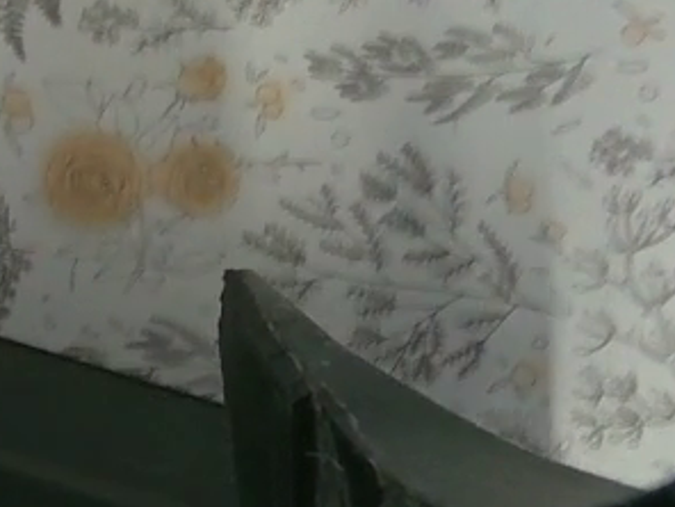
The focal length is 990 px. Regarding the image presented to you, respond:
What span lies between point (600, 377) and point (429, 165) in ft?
0.33

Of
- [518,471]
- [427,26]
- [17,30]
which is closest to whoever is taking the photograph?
[518,471]

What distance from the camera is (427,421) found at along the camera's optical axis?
3.70 inches

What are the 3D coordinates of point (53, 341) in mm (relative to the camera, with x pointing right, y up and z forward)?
(-107, -34, 366)

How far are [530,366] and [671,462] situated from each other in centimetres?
6.1

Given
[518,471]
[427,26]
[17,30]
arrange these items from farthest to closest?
[427,26] > [17,30] > [518,471]

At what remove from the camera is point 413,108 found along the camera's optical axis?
0.39 m

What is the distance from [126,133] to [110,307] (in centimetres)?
6.7

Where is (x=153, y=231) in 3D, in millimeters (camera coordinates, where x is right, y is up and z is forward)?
(-70, 8, 373)

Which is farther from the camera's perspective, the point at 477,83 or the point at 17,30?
the point at 477,83

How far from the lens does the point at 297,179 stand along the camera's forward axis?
1.257 ft

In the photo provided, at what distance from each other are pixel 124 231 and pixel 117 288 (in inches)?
0.86

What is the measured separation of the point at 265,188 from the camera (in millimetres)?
381

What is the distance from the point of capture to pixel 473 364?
1.295ft

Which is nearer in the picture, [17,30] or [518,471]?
[518,471]

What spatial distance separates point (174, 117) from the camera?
375 millimetres

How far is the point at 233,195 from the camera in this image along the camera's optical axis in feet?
1.24

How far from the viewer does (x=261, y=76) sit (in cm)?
38.1

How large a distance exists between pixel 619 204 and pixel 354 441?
33.6 cm

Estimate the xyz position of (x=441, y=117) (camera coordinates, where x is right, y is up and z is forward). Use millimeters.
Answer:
(37, 52, 393)

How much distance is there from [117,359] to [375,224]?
110mm

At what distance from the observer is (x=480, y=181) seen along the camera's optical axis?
395 mm

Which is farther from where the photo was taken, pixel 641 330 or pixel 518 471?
pixel 641 330
